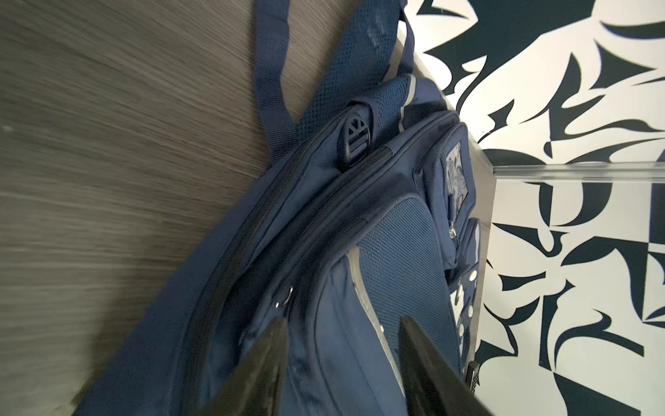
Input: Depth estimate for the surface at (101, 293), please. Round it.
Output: 5 inches
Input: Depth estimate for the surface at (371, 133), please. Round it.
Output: 8 inches
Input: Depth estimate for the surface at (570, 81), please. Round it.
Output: 15 inches
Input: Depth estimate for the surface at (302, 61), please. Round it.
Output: 8 inches
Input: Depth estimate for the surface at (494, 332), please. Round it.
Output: 26 inches
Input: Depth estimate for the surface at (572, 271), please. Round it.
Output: 23 inches
